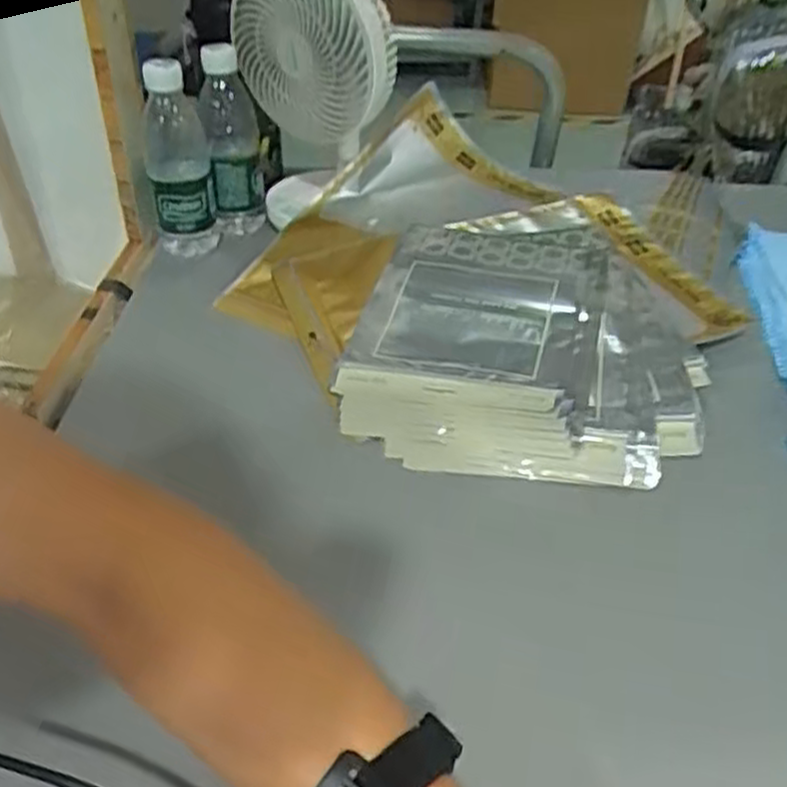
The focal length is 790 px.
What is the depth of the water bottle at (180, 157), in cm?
73.4
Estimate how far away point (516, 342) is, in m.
0.640
